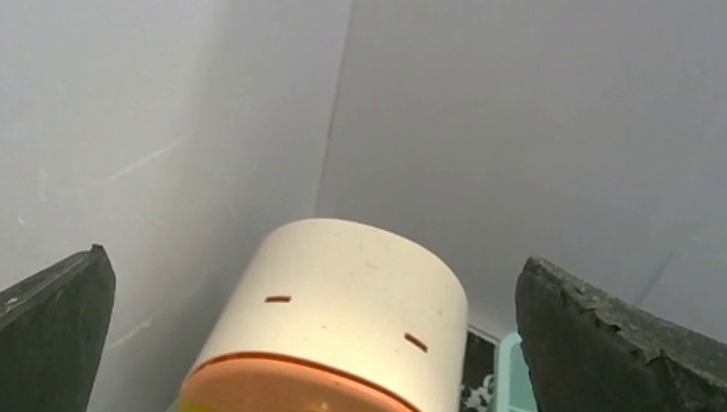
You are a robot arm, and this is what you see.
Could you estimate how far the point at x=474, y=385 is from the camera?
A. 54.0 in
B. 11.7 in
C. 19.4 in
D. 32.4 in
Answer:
D. 32.4 in
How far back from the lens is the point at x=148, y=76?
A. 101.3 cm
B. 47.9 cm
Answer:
B. 47.9 cm
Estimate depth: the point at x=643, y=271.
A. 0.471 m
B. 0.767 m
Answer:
B. 0.767 m
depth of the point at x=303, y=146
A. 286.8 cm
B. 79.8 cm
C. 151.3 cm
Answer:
B. 79.8 cm
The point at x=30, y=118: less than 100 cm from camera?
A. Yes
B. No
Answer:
A. Yes
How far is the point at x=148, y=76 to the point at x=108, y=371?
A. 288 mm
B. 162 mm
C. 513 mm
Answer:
A. 288 mm
